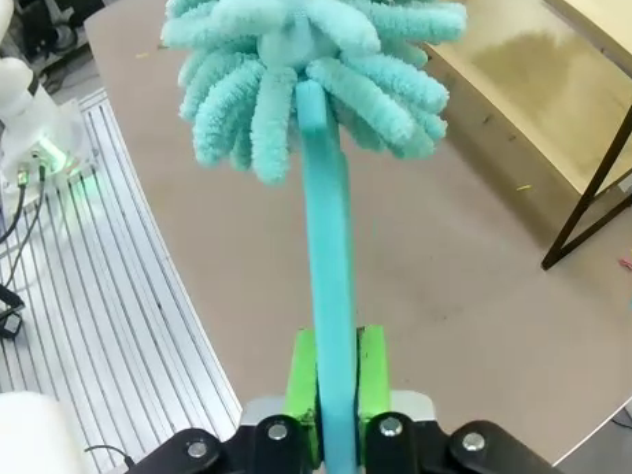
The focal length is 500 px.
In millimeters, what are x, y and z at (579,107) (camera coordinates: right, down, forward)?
(300, -147, 499)

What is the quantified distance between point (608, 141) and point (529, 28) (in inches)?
7.86

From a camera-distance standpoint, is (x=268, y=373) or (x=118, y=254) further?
(x=118, y=254)

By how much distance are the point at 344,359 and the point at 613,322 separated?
0.57m

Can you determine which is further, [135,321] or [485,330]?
[135,321]

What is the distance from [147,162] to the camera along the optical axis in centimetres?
75.4

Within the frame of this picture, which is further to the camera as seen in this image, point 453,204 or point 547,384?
point 453,204

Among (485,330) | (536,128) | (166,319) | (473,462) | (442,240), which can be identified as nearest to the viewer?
(473,462)

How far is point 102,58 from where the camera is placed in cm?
90.4

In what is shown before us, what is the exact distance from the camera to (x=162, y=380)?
0.73 metres

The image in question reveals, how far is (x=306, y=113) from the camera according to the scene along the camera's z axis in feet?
0.32

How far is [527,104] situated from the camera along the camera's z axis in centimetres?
51.1

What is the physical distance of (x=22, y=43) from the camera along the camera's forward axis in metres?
2.05

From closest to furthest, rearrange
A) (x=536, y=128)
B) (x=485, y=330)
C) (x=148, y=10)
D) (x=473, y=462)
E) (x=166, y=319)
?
(x=473, y=462) < (x=536, y=128) < (x=485, y=330) < (x=166, y=319) < (x=148, y=10)

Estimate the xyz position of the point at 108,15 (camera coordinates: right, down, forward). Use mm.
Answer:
(-470, -495, 978)

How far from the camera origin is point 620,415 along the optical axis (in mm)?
1185

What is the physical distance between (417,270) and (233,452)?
1.757 feet

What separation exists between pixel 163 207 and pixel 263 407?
2.103 feet

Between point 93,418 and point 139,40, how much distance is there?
0.72m

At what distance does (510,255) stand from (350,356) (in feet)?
1.79

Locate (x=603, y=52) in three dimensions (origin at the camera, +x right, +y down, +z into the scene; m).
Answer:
(0.371, -0.237, 0.536)

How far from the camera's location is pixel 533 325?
558mm

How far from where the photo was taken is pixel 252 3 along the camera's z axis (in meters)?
0.09
